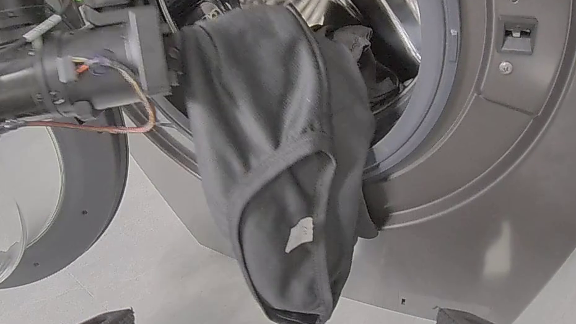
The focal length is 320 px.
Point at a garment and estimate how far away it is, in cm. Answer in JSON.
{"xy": [277, 135], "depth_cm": 22.3}
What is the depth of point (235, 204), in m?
0.224
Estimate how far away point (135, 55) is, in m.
0.172
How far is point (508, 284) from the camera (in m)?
0.293
